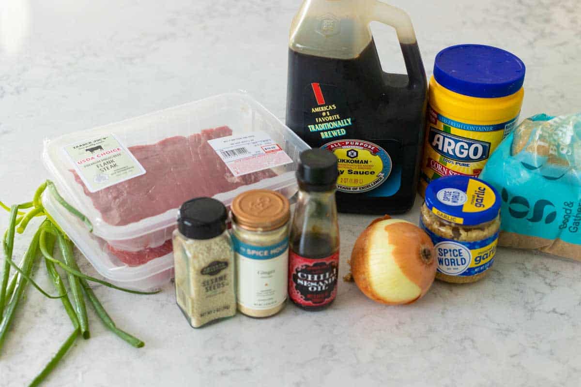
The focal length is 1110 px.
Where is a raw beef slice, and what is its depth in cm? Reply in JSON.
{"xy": [167, 184], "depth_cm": 102.8}
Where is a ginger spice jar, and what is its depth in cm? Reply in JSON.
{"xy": [261, 251], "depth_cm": 94.4}
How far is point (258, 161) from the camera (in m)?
1.056
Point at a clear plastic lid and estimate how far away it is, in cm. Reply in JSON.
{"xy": [171, 163], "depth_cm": 105.4}
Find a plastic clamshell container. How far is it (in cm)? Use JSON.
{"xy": [160, 223], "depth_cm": 99.2}
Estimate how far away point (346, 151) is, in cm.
109.4
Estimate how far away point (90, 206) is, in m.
1.001
